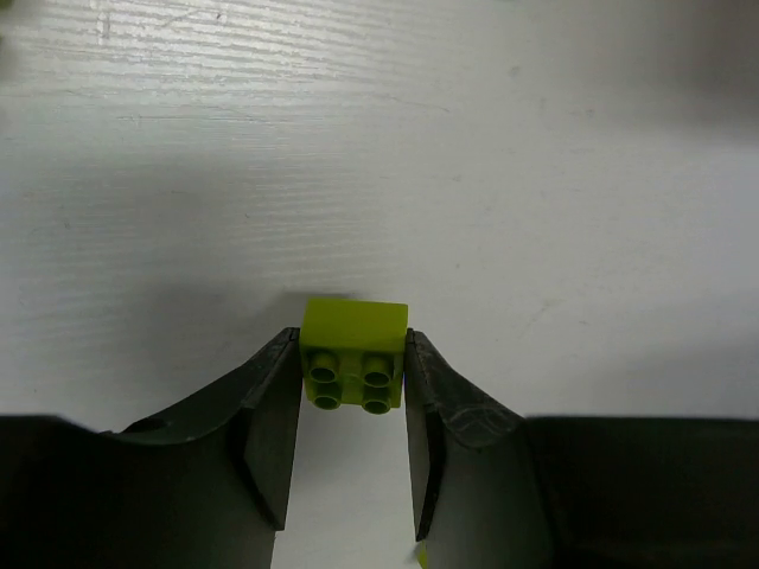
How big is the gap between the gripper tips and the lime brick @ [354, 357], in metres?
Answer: Approximately 0.013 m
